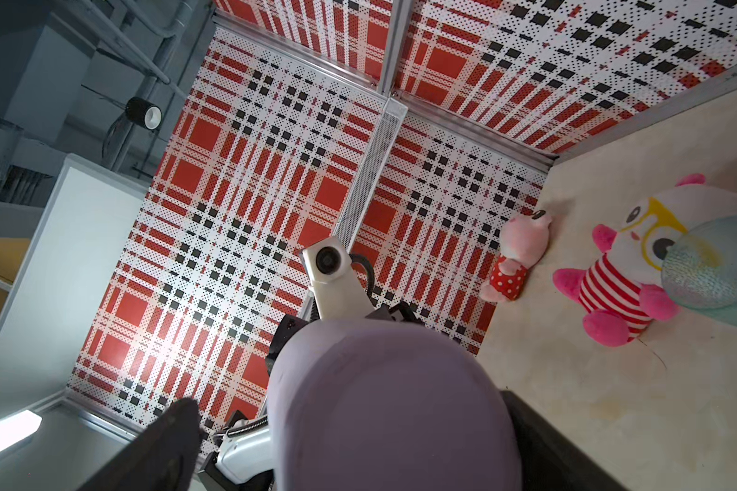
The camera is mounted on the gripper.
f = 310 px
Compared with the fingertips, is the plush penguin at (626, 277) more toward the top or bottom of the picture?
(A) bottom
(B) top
(B) top
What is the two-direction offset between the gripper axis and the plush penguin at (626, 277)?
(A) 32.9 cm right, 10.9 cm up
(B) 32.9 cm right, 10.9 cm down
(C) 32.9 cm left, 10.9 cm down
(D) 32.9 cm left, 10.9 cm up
(B) 32.9 cm right, 10.9 cm down
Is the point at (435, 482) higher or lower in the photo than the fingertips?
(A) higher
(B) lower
(B) lower
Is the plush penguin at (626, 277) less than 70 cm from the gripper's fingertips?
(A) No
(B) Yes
(B) Yes
